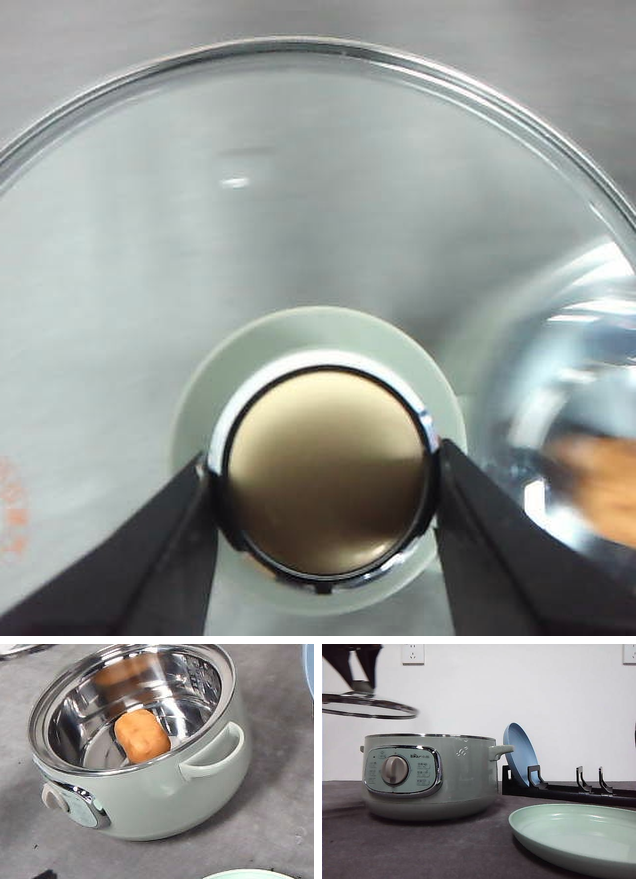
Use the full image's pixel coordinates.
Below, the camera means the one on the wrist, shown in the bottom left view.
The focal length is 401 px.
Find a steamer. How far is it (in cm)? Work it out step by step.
Pixel: (156, 795)
Edge pixels: (34, 762), (244, 717)
Span in pixels = √((244 − 34)² + (762 − 717)²) = 215 px
Actual span ≈ 23.0 cm
Depth = focal length × actual span / span in pixels = 401 × 23.0 / 215 = 42.9 cm
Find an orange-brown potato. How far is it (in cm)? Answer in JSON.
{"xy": [140, 735], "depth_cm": 45.9}
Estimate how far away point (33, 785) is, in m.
0.595
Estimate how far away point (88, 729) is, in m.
0.517
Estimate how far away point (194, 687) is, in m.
0.503
